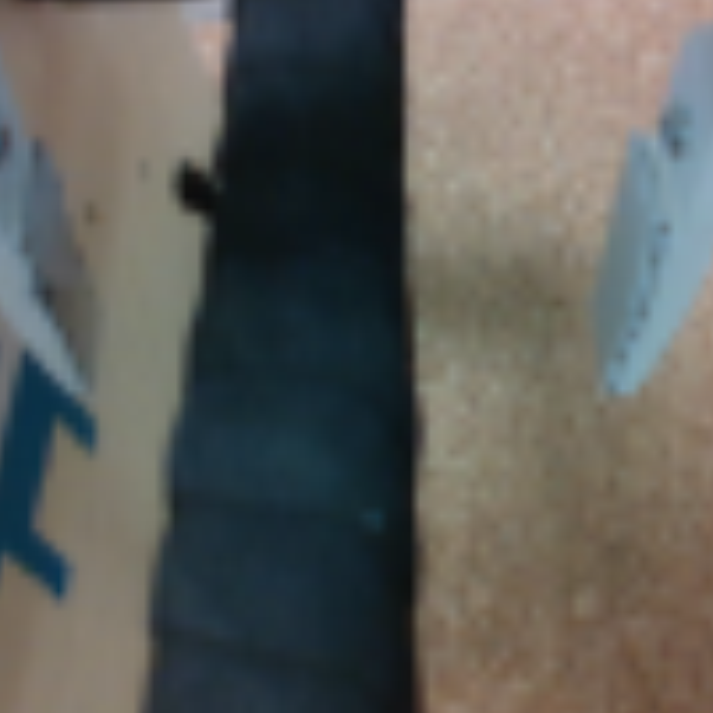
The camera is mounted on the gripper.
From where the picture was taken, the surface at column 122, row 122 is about 249 mm away.
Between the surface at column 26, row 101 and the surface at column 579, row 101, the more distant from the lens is the surface at column 579, row 101.
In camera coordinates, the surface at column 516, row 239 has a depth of 336 mm.
